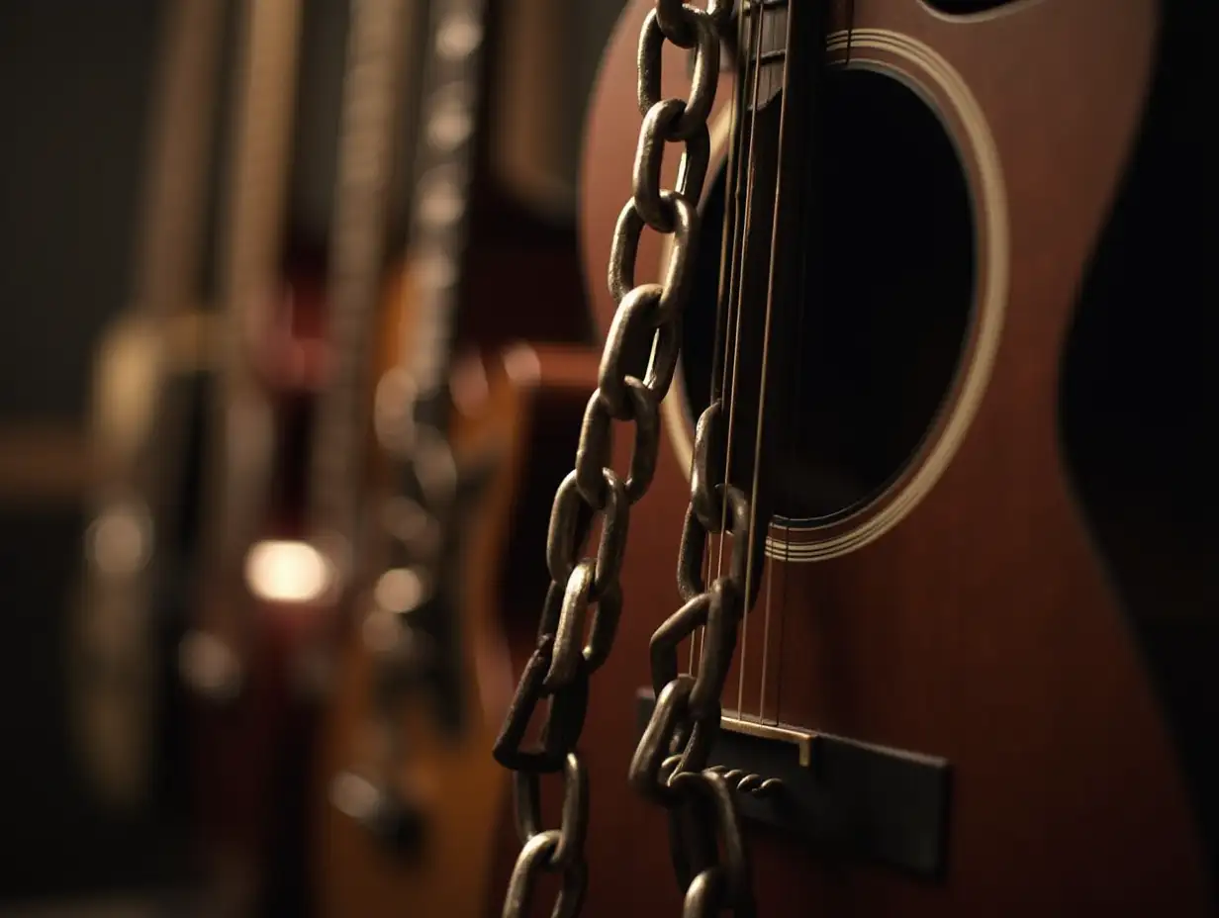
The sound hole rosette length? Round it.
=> It's about 0.10 m long.
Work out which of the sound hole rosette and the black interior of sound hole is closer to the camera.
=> The sound hole rosette is closer.
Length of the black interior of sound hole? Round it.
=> close to 0.10 m
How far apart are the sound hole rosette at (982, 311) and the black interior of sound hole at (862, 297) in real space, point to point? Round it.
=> roughly 0.07 m
